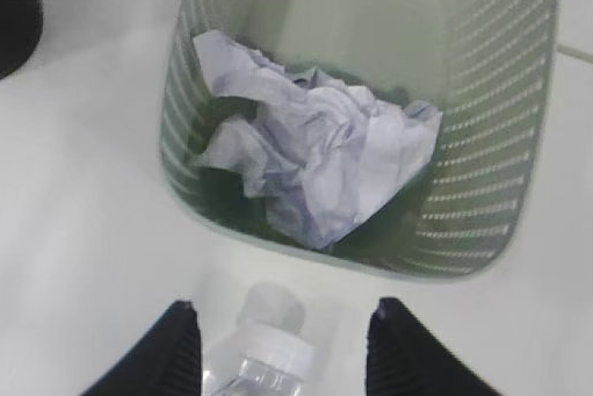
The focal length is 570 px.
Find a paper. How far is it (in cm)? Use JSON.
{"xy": [327, 151], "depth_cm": 25.2}
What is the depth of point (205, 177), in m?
0.287
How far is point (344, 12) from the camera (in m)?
0.336
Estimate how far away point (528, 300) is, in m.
0.316
